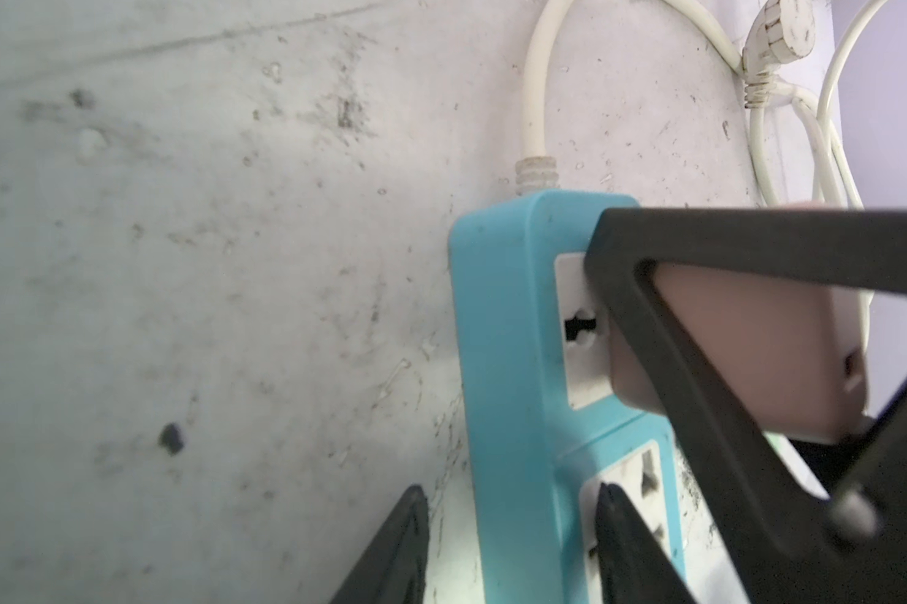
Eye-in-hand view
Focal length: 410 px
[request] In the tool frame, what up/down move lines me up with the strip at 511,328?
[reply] 35mm up
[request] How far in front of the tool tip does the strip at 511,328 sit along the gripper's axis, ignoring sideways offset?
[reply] 18mm
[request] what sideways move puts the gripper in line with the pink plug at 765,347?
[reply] 46mm right
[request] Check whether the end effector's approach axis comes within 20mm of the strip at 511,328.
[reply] no
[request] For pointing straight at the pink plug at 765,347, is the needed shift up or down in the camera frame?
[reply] up
